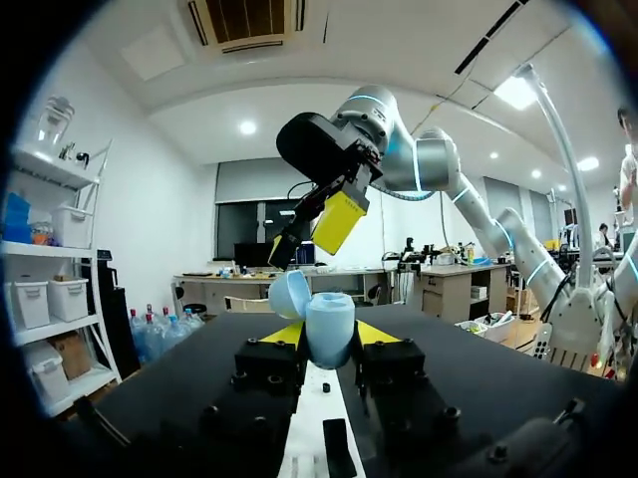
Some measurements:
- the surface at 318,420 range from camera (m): 0.18
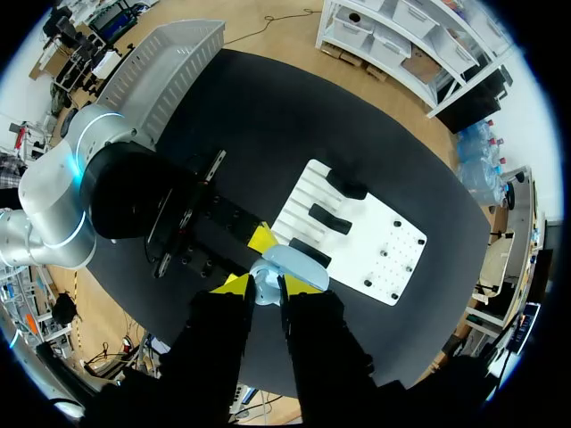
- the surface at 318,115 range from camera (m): 0.32
